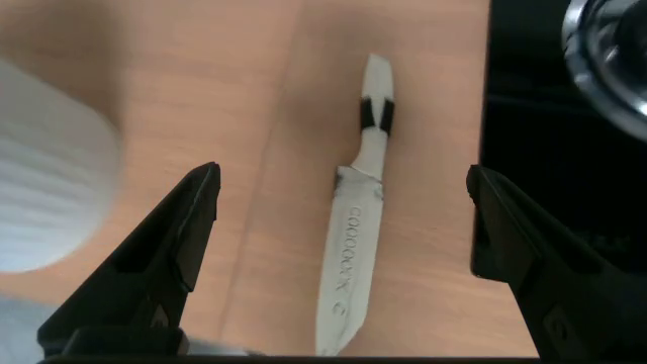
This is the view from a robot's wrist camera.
the spot at (419, 116) z distance from camera (centimetres)	34
closer to viewer the spot at (469, 327) vs the spot at (366, 53)	spot at (469, 327)
3D distance between the spot at (419, 116) and the spot at (291, 37) (centimetres)	17
